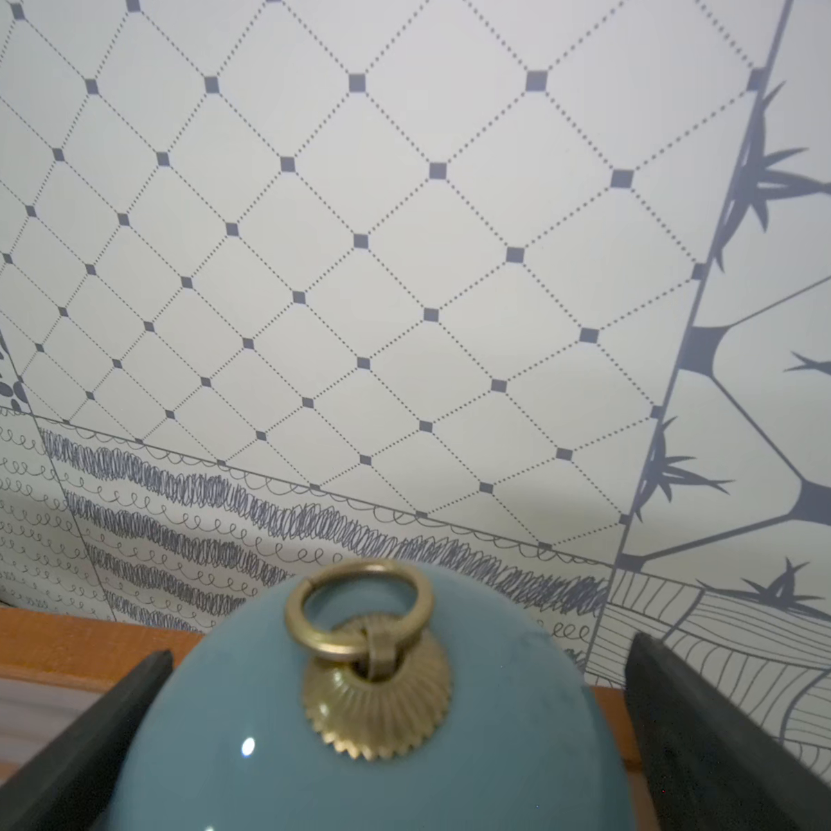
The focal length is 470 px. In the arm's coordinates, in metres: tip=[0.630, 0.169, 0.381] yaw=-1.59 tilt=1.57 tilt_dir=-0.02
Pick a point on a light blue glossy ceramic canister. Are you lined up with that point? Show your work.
Light blue glossy ceramic canister: at (228, 763)
Going straight down, the gripper lands at: (402, 671)
Error right in the picture ≈ -0.023 m
Error up in the picture ≈ -0.027 m
Picture right, in the arm's axes = (cos(yaw), sin(yaw)) = (cos(-1.59), sin(-1.59)) = (-0.019, -1.000)
Picture up, in the arm's axes = (-sin(yaw), cos(yaw)) = (1.000, -0.019)
Move = error right × picture right + error up × picture up = -0.023 × (-0.019, -1.000) + (-0.027) × (1.000, -0.019) = (-0.027, 0.024) m
Target = tip + move = (0.630, 0.169) + (-0.027, 0.024) = (0.603, 0.193) m
Length of the move = √((-0.027)² + 0.024²) = 0.036 m
Lined up (within 0.02 m)? 0.036 ≥ 0.02, so no
